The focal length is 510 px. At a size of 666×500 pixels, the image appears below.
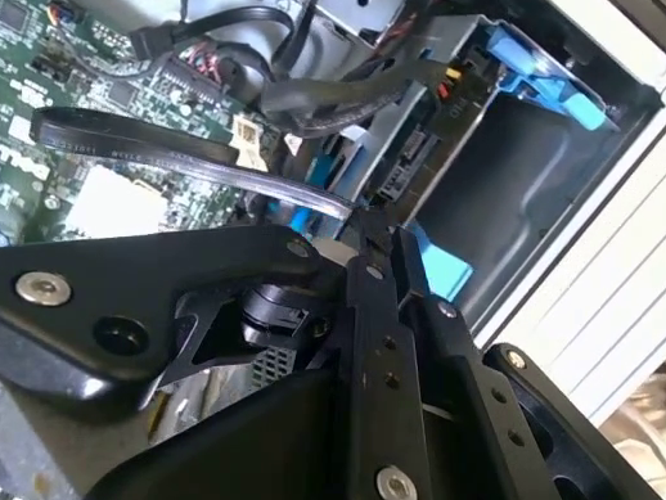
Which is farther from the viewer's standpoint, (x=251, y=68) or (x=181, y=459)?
(x=251, y=68)

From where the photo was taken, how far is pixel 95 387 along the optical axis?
65mm

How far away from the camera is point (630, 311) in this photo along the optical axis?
40.5cm

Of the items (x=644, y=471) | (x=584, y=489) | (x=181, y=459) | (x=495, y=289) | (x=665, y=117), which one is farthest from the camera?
(x=644, y=471)

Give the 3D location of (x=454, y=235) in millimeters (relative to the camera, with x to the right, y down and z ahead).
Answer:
(60, -7, 249)

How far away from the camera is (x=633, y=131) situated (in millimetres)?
172

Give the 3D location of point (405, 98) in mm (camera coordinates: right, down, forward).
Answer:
(27, -56, 188)

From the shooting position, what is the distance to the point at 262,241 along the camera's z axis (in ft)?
0.354

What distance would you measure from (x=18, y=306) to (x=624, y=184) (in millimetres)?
180

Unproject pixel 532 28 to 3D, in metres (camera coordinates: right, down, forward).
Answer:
(0.066, -0.073, 0.165)

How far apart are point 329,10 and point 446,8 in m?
0.047

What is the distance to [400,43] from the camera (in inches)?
8.63

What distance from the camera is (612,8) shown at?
0.485ft

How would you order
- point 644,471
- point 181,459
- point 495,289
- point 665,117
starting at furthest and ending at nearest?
1. point 644,471
2. point 495,289
3. point 665,117
4. point 181,459

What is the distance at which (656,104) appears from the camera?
16.3 centimetres

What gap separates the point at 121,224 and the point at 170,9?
12.4 centimetres

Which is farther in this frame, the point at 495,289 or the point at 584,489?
the point at 495,289

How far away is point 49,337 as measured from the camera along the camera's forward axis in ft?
0.213

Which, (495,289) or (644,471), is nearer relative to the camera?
(495,289)

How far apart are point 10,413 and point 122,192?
0.255 meters

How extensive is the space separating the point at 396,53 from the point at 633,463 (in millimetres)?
631

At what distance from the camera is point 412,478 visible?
0.065 m

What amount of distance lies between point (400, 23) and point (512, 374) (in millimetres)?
163
